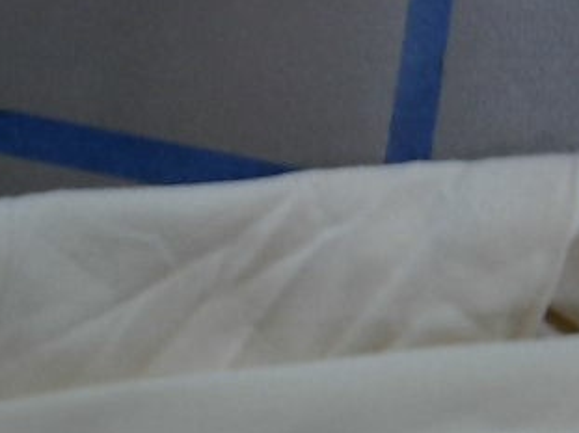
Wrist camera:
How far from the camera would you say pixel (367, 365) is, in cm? The depth is 15.6 centimetres.
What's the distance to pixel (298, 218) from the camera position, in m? About 0.173 metres.
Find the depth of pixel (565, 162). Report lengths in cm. Maybe 17.8 centimetres.
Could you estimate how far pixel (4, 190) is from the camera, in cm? 18.1 centimetres.
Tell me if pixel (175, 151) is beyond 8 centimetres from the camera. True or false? true
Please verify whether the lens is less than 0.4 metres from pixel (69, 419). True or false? true
